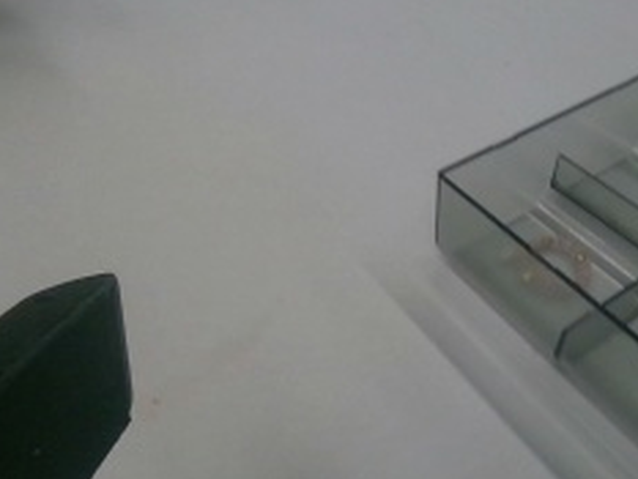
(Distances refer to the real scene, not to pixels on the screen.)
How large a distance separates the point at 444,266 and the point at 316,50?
0.178 m

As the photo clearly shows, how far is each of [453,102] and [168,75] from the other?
15.8 cm

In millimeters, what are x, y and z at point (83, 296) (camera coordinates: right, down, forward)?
(-31, 8, 80)

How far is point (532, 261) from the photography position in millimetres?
169

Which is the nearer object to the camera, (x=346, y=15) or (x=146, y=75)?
(x=146, y=75)

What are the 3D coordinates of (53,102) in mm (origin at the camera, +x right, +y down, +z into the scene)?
(-141, -73, 327)

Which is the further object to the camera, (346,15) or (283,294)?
(346,15)

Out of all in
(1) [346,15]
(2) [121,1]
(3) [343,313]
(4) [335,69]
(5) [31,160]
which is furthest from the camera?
(2) [121,1]

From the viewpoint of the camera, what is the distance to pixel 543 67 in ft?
1.050

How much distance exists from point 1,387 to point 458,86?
11.31 inches

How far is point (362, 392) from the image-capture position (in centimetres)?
19.1

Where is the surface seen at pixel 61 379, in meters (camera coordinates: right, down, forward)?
(-0.031, 0.017, 0.072)

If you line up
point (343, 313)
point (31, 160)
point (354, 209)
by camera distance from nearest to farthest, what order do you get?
point (343, 313) < point (354, 209) < point (31, 160)

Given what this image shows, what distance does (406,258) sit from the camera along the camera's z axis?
0.754 feet

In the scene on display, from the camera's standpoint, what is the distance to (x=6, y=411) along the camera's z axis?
0.063m

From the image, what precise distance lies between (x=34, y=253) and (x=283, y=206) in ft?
0.336

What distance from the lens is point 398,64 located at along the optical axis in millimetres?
332

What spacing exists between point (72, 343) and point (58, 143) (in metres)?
0.252

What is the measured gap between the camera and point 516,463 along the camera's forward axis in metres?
0.170

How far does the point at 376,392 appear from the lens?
0.191 metres

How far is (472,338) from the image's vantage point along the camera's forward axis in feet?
0.663

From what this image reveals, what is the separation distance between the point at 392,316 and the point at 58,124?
206 millimetres

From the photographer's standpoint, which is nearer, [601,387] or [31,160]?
[601,387]
